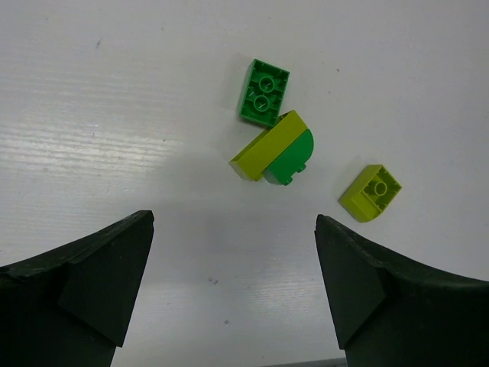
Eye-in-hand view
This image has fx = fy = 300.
The photo places the small bright green plastic brick seen at [374, 189] at a depth of 27.0 centimeters.
End to end, the small bright green plastic brick seen at [374, 189] spans about 5.1 centimeters.
Width-wise, the small bright green plastic brick seen at [374, 189] comes in at 3.6 centimeters.
Looking through the camera, the green curved brick seen at [291, 162] is about 23.9 centimeters away.
